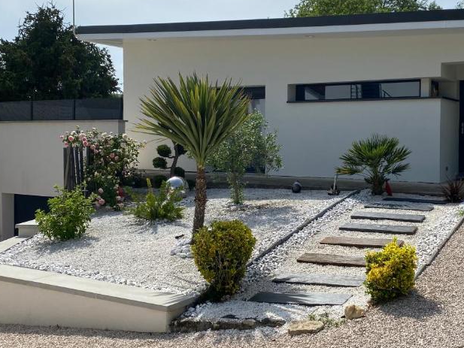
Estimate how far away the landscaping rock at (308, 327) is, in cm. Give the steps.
Edge pixels: (287, 329), (324, 325)
Actual span: about 31.6 cm
Apparent span = sqrt((324 - 287)^2 + (329 - 325)^2) = 37 px
Focal length: about 630 px
Depth = focal length * actual span / apparent span = 630 * 31.6 / 37 = 538.1 cm
